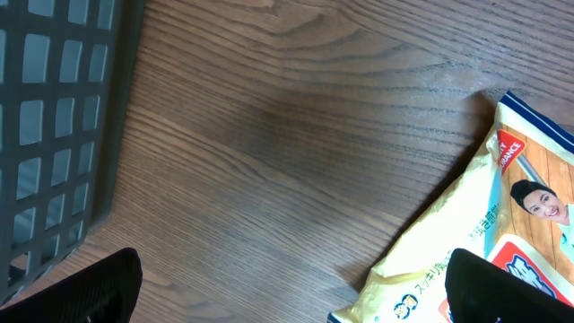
**If I'm looking through this camera, how far away is the snack bag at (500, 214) (centimeters)? Just the number.**
18.2

**Which direction, left or right, aligns the end effector with the snack bag?**
right

